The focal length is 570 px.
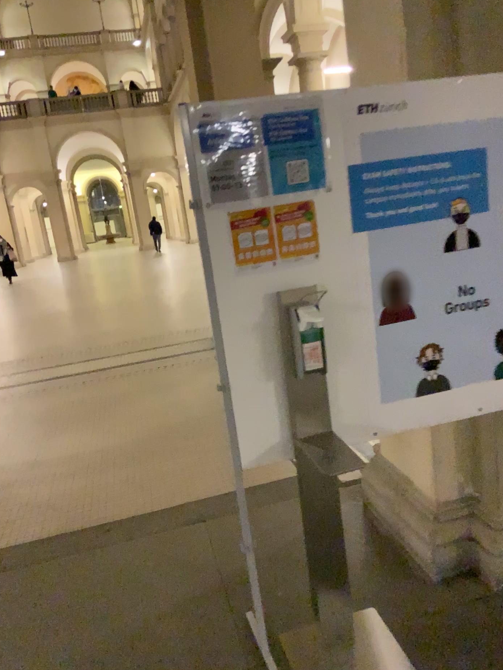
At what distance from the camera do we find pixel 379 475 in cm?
286

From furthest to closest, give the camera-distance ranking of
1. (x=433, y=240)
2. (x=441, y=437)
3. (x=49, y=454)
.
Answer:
(x=49, y=454)
(x=441, y=437)
(x=433, y=240)

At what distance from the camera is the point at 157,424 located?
4646 mm

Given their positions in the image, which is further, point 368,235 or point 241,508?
point 241,508

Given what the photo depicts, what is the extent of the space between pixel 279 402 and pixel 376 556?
43.3 inches

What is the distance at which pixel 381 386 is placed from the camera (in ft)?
6.63

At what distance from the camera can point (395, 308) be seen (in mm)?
1972

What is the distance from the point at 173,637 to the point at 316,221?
170 centimetres

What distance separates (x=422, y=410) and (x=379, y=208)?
0.75m

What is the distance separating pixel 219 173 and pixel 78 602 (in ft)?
6.49

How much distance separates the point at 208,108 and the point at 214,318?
2.12ft

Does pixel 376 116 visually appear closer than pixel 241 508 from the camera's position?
Yes

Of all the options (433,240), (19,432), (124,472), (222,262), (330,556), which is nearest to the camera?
(222,262)

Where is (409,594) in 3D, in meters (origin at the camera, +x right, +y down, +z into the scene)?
(0.64, 1.05, 2.32)

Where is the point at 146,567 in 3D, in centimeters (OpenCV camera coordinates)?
(-50, 111, 274)

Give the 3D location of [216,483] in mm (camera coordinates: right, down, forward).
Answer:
(-211, 907, 3497)

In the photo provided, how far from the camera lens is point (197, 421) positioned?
15.1ft

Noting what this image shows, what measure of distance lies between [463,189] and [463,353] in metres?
0.59

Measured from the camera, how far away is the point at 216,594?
248cm

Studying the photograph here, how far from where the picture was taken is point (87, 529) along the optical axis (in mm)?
3136

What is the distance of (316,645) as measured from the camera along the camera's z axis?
2.12 m

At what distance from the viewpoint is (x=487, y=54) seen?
77.7 inches

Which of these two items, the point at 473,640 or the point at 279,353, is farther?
the point at 473,640
